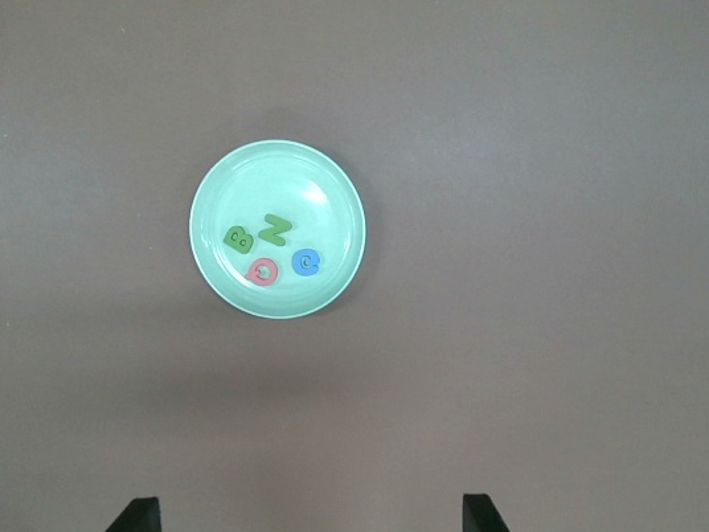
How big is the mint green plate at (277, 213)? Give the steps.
Actual size ≈ 19.8 cm
Edges: (277, 140), (277, 318)
Size in the image = 318 − 140 = 178 px
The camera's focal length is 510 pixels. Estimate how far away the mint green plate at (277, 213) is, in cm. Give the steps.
Distance from the camera = focal length × actual size ÷ size in the image = 510 × 19.8 ÷ 178 = 56.7 cm
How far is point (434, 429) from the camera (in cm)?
64.0
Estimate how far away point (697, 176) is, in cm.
56.9
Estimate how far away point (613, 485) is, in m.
0.646
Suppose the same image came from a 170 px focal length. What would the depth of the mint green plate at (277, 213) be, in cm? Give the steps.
Distance from the camera = focal length × actual size ÷ size in the image = 170 × 19.8 ÷ 178 = 18.9 cm
